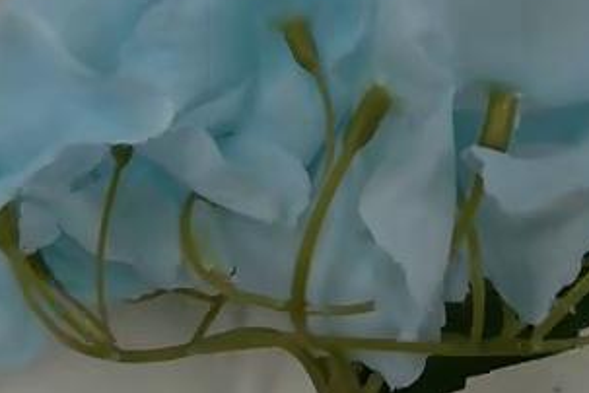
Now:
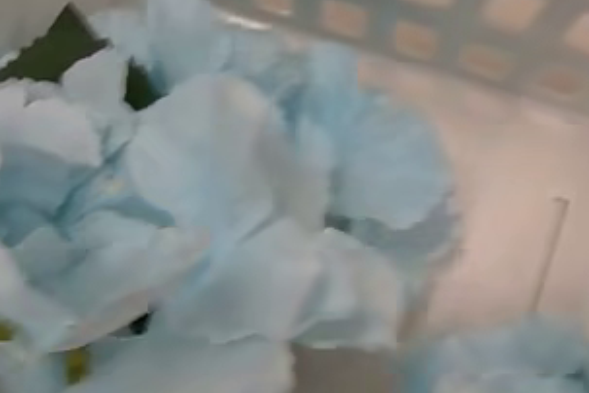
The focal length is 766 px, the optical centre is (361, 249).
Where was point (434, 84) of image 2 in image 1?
out of view
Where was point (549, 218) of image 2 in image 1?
out of view
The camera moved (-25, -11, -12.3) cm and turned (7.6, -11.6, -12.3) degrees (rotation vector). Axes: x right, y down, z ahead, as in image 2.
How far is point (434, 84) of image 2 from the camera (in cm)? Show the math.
Match in image 1: out of view, so can't triangulate
Depth by eye ≈ 27.8 cm
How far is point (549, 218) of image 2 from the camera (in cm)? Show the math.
Match in image 1: out of view, so can't triangulate
Depth by eye ≈ 28.0 cm
